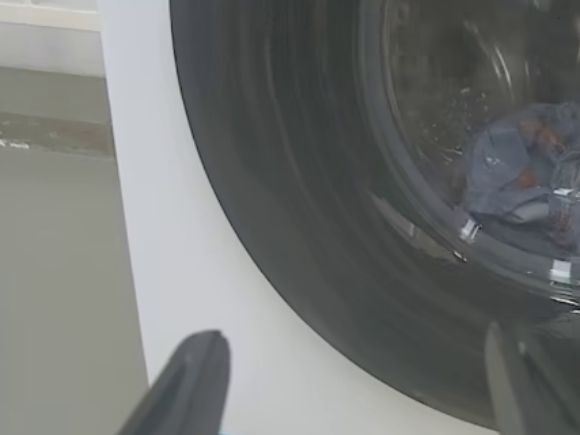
Which one's further back, the surface at (247, 409) or the surface at (538, 287)? The surface at (247, 409), it's more distant.
I want the one farther from the camera, the surface at (357, 403) or the surface at (129, 8). I think the surface at (357, 403).
Estimate the real-world distance between the door seen at (268, 90) and the surface at (185, 151). Round it. ~8 cm
